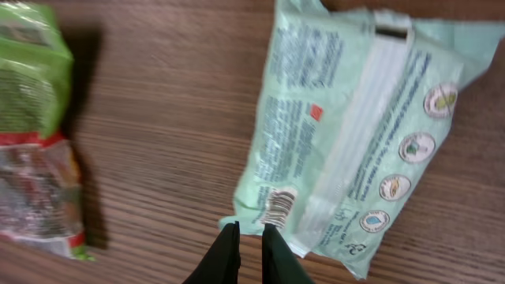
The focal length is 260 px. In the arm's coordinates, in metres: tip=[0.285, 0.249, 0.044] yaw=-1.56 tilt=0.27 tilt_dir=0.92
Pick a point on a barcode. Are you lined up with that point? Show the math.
Barcode: at (282, 196)
Spot straight below the gripper: (264, 196)
Gap right in the picture ≈ 0.009 m
Gap up in the picture ≈ 0.001 m
Picture right, in the arm's axes = (cos(yaw), sin(yaw)) = (cos(-1.56), sin(-1.56)) = (0.011, -1.000)
Picture up, in the arm's axes = (-sin(yaw), cos(yaw)) = (1.000, 0.011)
Move = gap right × picture right + gap up × picture up = 0.009 × (0.011, -1.000) + 0.001 × (1.000, 0.011) = (0.001, -0.009) m
New position = tip + move = (0.285, 0.249) + (0.001, -0.009) = (0.286, 0.240) m
Length of the move = √(0.001² + (-0.009)²) = 0.009 m
Lined up (within 0.02 m)? 0.009 < 0.02, so yes
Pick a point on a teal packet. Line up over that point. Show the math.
Teal packet: at (368, 70)
Spot straight below the gripper: (264, 196)
Gap right in the picture ≈ 0.038 m
Gap up in the picture ≈ 0.060 m
Picture right, in the arm's axes = (cos(yaw), sin(yaw)) = (cos(-1.56), sin(-1.56)) = (0.011, -1.000)
Picture up, in the arm's axes = (-sin(yaw), cos(yaw)) = (1.000, 0.011)
Move = gap right × picture right + gap up × picture up = 0.038 × (0.011, -1.000) + 0.060 × (1.000, 0.011) = (0.060, -0.037) m
New position = tip + move = (0.285, 0.249) + (0.060, -0.037) = (0.345, 0.212) m
Length of the move = √(0.060² + (-0.037)²) = 0.070 m
Lined up to begin with (within 0.02 m)? 0.070 ≥ 0.02, so no
